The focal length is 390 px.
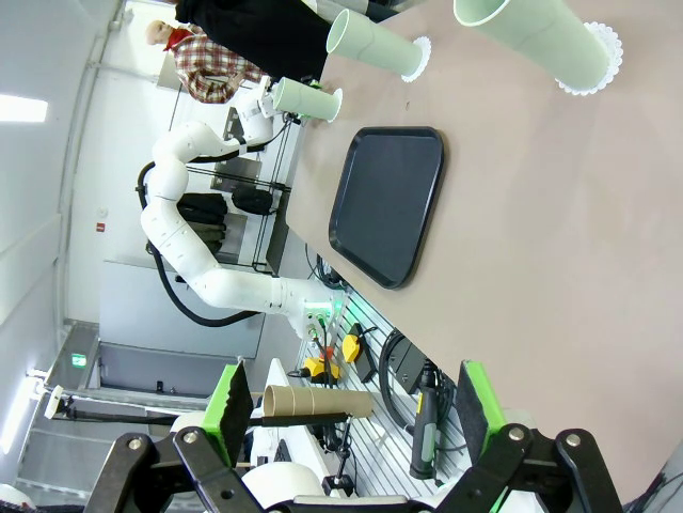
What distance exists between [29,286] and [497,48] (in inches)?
147.66

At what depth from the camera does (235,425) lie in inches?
4.69

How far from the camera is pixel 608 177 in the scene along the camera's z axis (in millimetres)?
301

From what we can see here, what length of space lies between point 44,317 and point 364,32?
4255mm

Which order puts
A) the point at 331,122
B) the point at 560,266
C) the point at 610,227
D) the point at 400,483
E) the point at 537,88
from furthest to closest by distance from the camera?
the point at 331,122, the point at 400,483, the point at 537,88, the point at 560,266, the point at 610,227

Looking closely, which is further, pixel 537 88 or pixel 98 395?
pixel 98 395

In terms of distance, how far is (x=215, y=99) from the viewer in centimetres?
216.8

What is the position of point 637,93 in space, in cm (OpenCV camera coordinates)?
(28.4, -16.8, 26.5)

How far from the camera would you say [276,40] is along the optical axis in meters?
1.64

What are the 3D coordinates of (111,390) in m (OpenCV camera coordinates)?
(-2.765, 1.467, 3.921)

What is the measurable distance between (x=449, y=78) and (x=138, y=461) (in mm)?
619

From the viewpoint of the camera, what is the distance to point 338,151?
907 millimetres

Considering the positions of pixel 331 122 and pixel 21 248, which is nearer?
pixel 331 122

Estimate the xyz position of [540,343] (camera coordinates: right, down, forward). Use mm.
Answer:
(204, 77, 357)

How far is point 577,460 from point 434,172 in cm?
49.7

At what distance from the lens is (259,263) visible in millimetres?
4742

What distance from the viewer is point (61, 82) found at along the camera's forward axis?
249.5cm

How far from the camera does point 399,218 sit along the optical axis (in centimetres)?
62.8

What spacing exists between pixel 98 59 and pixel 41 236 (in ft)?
6.34

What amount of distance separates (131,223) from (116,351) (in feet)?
5.22

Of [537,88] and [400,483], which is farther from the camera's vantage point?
[400,483]

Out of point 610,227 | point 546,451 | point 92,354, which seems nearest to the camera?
point 546,451

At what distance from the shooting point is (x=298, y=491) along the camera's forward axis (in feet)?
1.19
